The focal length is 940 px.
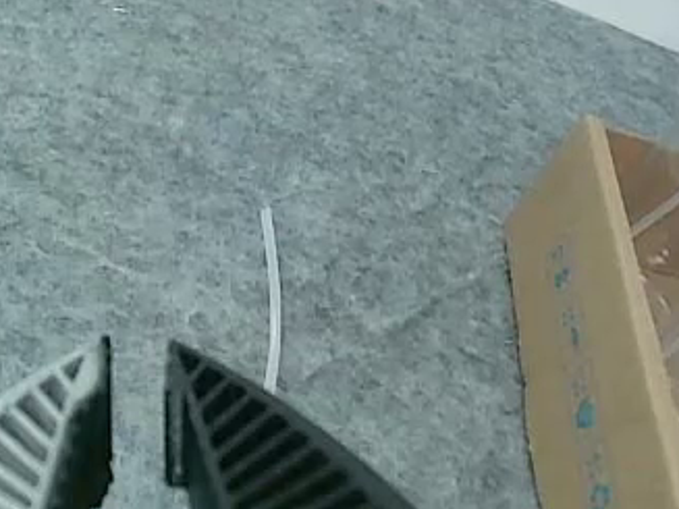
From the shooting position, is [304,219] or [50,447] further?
[304,219]

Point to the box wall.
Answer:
(596, 379)

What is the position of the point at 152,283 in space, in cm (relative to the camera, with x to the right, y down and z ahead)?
(-5.5, 0.9, 27.3)

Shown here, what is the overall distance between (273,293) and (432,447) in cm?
6.6

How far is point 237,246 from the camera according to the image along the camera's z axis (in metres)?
0.296

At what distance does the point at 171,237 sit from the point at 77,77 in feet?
0.241

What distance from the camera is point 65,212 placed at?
275mm

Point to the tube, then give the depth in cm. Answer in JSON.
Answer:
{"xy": [273, 296], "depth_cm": 29.2}

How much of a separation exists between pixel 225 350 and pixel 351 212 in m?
0.083

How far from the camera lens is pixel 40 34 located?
12.58 inches

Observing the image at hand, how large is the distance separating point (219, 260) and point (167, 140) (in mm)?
51

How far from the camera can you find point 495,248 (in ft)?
1.131

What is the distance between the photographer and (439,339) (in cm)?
30.5

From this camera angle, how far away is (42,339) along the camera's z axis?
246 mm

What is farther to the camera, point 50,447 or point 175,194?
point 175,194

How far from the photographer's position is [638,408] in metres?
0.249

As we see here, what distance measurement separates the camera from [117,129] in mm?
306

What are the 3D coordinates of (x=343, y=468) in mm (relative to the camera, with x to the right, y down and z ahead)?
(0, 22, 98)
